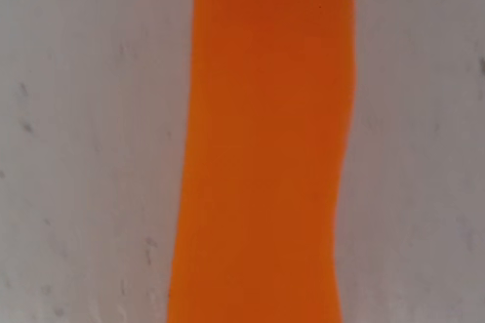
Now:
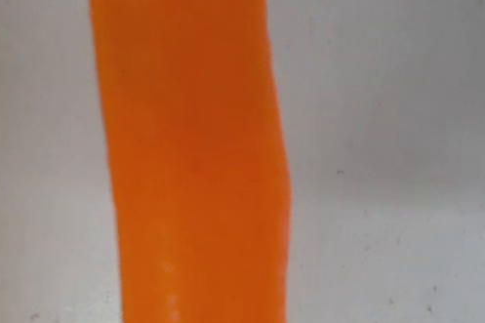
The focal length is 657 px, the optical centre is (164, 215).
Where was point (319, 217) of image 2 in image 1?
out of view
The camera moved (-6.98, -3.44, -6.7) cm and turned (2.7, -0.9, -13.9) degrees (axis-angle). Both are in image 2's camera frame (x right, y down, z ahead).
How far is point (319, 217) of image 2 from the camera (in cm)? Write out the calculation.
In image 1: out of view, so can't triangulate
Estimated depth ≈ 14.8 cm
